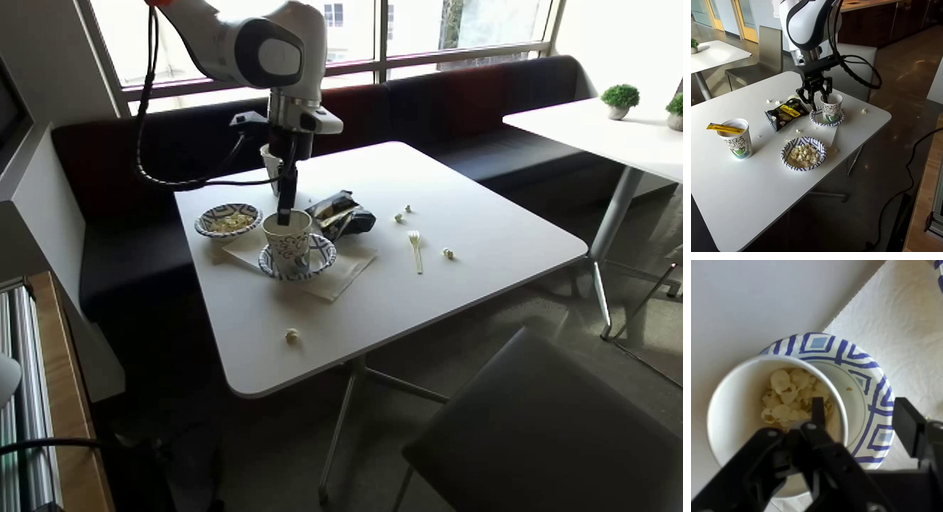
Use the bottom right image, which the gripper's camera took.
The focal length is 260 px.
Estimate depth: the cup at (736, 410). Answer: Roughly 19.3 centimetres.
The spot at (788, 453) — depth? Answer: Somewhere near 11.5 centimetres.
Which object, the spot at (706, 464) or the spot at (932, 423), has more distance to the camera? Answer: The spot at (706, 464), I'd say.
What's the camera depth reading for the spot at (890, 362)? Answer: That's 25.5 centimetres.
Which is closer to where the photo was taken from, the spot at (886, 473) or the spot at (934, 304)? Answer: The spot at (886, 473) is closest.
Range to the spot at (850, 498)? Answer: I'd estimate 7.3 centimetres.
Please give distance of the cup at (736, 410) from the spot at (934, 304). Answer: It comes to 20.1 centimetres.
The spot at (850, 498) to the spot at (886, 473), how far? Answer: My estimate is 2.9 centimetres.
